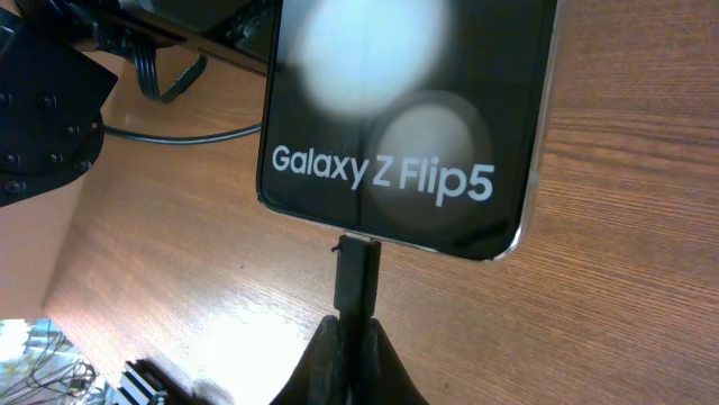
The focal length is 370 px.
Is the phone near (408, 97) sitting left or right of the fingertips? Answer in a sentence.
To grasp the phone near (408, 97), the jaws have to slide right.
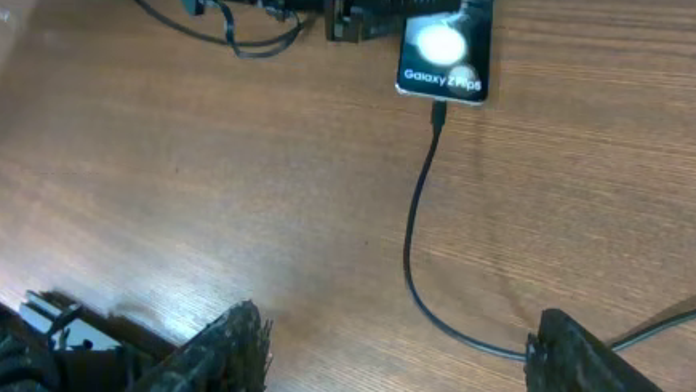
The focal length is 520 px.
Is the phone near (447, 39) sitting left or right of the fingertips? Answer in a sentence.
To grasp the phone near (447, 39), the jaws have to slide right.
